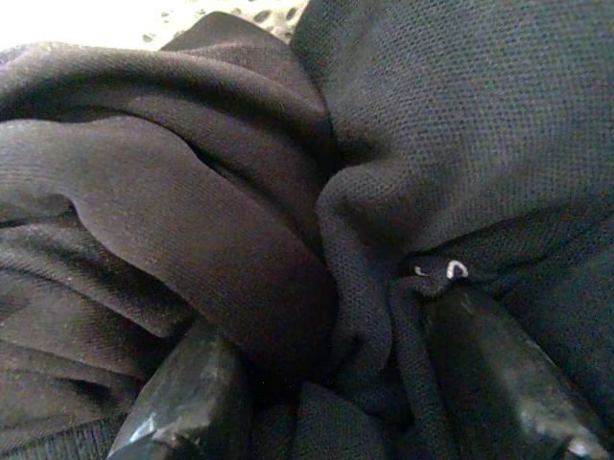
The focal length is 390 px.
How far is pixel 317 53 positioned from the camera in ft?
0.274

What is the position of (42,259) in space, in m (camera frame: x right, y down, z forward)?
(-0.042, 0.005, 0.061)

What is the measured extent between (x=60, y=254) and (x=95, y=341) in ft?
0.052

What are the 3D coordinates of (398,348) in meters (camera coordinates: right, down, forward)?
(0.019, 0.025, 0.083)

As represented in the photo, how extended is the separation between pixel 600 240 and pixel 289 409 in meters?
0.068

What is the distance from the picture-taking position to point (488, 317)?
7.3 cm

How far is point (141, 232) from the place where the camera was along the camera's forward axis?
2.26 inches

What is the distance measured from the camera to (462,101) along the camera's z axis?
0.063 m

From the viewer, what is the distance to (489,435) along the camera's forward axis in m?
0.062

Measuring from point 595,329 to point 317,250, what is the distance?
0.051m

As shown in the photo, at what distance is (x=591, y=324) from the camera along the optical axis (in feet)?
0.222

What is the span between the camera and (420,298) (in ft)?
0.277

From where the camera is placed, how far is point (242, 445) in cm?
6.2

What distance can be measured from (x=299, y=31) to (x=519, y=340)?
0.076 metres

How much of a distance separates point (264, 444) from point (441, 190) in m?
0.055

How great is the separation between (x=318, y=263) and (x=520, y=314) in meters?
0.043

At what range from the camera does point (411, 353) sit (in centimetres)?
8.3

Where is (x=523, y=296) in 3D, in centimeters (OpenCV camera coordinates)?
(4.5, 1.4, 8.2)
